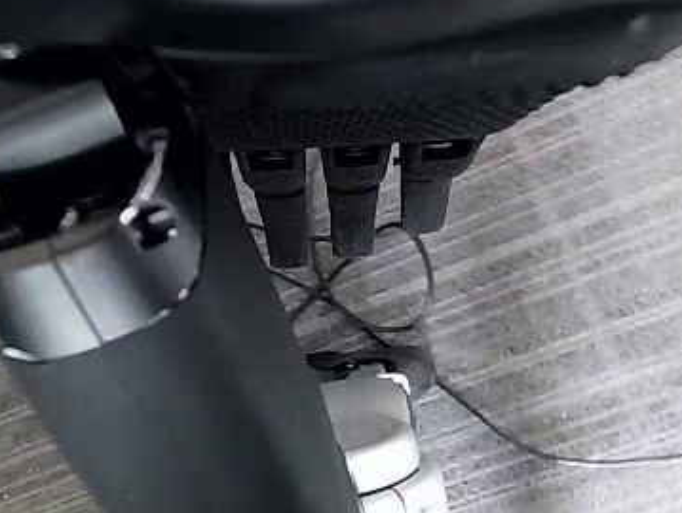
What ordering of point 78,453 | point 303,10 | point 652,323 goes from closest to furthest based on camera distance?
point 303,10 < point 78,453 < point 652,323

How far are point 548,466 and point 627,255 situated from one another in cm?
22.5

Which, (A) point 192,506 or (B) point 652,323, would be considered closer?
(A) point 192,506

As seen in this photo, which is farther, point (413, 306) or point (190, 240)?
point (413, 306)

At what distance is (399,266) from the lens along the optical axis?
0.621 m

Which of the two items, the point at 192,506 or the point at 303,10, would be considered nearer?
the point at 303,10

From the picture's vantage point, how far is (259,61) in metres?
0.061

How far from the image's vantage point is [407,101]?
7.3cm

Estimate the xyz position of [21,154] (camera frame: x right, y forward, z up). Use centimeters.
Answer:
(-3.7, 6.4, 1.2)

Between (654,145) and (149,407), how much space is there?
643mm

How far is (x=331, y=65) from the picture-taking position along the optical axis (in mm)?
63

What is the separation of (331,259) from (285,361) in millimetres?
538

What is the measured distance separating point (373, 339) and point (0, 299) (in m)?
0.563

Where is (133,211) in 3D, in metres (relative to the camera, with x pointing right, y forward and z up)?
(-0.024, 0.065, 0.005)

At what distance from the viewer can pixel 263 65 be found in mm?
62

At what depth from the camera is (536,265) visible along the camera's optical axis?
60.8 centimetres

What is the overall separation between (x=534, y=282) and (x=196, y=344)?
0.575 meters

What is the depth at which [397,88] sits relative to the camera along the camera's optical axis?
69 millimetres

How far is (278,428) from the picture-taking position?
0.293 ft

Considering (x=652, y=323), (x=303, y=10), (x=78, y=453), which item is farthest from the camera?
(x=652, y=323)

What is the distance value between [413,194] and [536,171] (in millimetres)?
503

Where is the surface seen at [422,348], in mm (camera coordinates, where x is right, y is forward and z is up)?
(86, 610, -98)

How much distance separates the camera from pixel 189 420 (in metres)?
0.076
